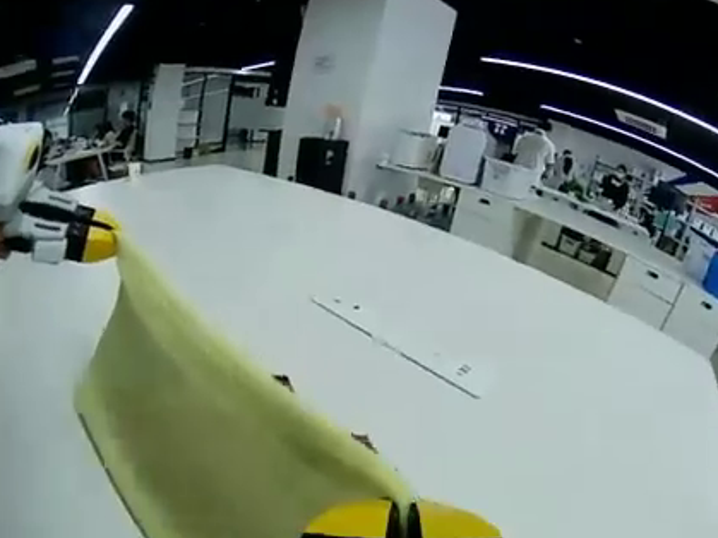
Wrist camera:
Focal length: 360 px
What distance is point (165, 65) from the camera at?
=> 16.1 ft
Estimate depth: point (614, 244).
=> 5.9 ft
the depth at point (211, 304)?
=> 1.7 ft
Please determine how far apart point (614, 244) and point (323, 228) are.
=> 6.0 ft
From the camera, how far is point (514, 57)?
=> 14.8 ft
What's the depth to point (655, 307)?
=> 5.2 ft
